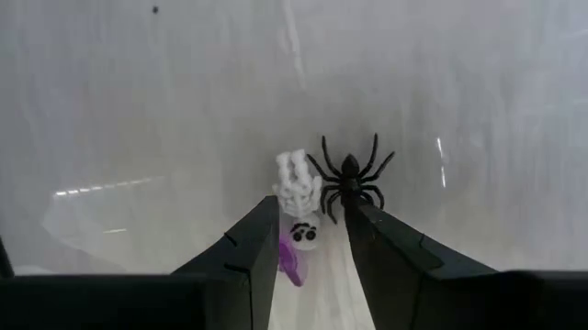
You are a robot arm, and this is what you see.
Tell me whether the purple trinket located at (291,261) needs to go down or up in the image to reach the black spider located at (349,176). up
From the camera's viewpoint, is the purple trinket located at (291,261) to the left of the gripper? (Y/N) Y
Is the straight-line distance from the robot's fingertips to the white skeleton located at (298,186) at most 3 centimeters? (Y/N) Y
